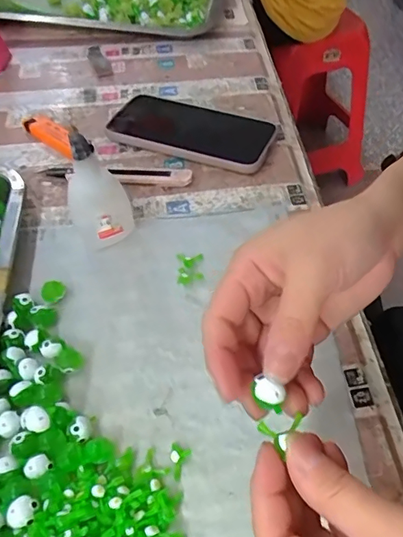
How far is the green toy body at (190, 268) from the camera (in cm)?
37.6
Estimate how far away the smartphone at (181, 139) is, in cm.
48.1
